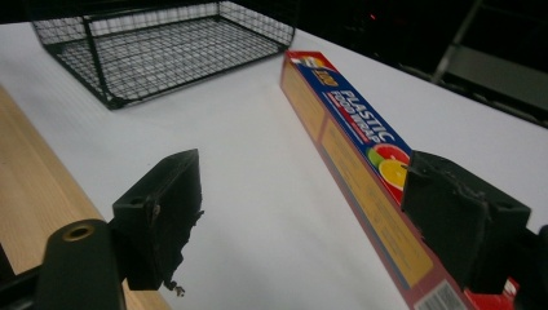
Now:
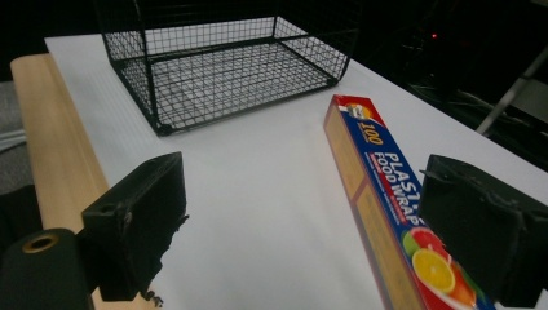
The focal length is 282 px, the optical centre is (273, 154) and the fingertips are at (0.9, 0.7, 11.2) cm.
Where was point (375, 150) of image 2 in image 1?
[331, 90]
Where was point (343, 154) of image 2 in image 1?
[301, 101]
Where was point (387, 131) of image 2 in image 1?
[340, 75]
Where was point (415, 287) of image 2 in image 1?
[385, 190]
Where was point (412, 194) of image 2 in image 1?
[371, 119]
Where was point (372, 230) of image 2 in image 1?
[340, 159]
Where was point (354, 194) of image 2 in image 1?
[318, 134]
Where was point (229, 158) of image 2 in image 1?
[189, 121]
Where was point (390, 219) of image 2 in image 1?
[355, 141]
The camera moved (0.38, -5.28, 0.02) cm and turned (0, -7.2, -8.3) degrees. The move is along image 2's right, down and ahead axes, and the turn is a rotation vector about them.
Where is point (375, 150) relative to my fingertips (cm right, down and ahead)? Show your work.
Same point in image 1: (331, 90)
Lens distortion: small
Without the rotation = (331, 90) rotated by (0, 7.2, 8.3) degrees = (378, 100)
Disparity in y = 100 − 150 = -50 px
Pixels from centre = 100 − 154 = -54 px
Depth = (focal length × move down − pixels from centre × move ahead) / disparity = (282 × (-5.28) − (-54) × 0.02) / (-50) = (-1488.96 − (-1.08)) / (-50) = -1487.88 / (-50) = 29.8 cm
Right of the camera = (x − centre x) × depth / focal length = (375 − 273) × 29.8 / 282 = 10.8 cm
Down from the camera = (y − centre y) × depth / focal length = (150 − 154) × 29.8 / 282 = -0.4 cm
From the fingertips = (right, down, depth) − fingertips = (10.8, -0.4, 29.8) − (0.9, 0.7, 11.2) = (9.9, -1.1, 18.6) cm
Is that point where the fingertips would close? no
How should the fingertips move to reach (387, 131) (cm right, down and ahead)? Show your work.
Same point in image 1: (340, 75)
Lens distortion: small
Without the rotation = (340, 75) rotated by (0, 7.2, 8.3) degrees = (390, 85)
Disparity in y = 85 − 131 = -46 px
Pixels from centre = 85 − 154 = -69 px
Depth = (focal length × move down − pixels from centre × move ahead) / disparity = (282 × (-5.28) − (-69) × 0.02) / (-46) = (-1488.96 − (-1.38)) / (-46) = -1487.58 / (-46) = 32.3 cm
Right of the camera = (x − centre x) × depth / focal length = (387 − 273) × 32.3 / 282 = 13.1 cm
Down from the camera = (y − centre y) × depth / focal length = (131 − 154) × 32.3 / 282 = -2.6 cm
From the fingertips = (right, down, depth) − fingertips = (13.1, -2.6, 32.3) − (0.9, 0.7, 11.2) = (12.2, -3.3, 21.1) cm
Is that point where the fingertips would close? no
